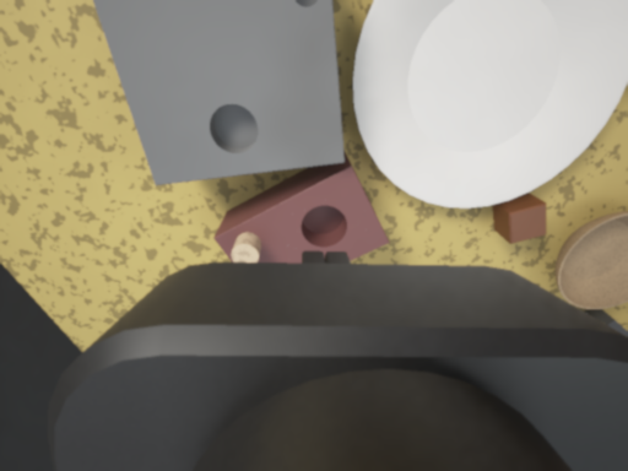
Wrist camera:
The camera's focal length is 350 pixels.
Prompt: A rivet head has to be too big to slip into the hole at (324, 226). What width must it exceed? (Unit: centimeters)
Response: 3.1

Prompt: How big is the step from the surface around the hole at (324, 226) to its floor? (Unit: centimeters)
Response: 2.0

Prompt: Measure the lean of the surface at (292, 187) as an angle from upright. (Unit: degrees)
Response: 0

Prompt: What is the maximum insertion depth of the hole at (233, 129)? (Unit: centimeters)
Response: 1.3

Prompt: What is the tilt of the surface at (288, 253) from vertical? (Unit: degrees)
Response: 90

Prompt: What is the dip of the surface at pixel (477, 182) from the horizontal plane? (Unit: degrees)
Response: 19

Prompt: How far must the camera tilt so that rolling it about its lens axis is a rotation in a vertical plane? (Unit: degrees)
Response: 63

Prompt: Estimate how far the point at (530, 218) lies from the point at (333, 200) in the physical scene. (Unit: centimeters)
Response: 15.2

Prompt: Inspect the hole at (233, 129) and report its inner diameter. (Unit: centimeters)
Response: 2.7

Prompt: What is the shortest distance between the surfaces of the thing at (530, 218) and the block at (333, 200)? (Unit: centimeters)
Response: 9.2

